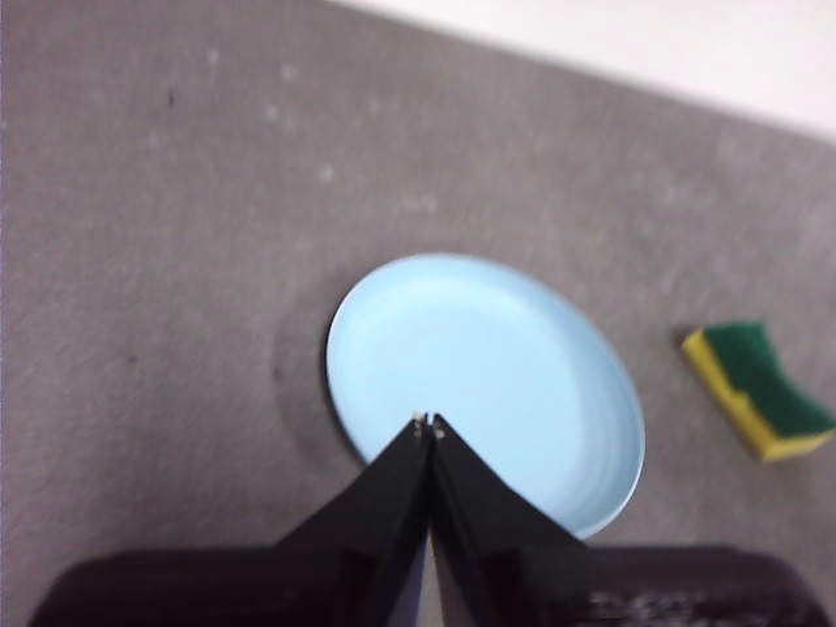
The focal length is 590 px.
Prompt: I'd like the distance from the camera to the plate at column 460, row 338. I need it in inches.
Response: 15.6

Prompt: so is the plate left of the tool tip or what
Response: No

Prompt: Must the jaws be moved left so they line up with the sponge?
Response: No

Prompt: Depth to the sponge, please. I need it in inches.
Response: 16.7

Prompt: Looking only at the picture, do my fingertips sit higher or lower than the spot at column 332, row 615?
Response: Higher

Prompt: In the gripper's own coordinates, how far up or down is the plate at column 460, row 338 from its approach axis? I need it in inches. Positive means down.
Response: 3.3

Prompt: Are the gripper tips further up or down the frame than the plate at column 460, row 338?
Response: Down

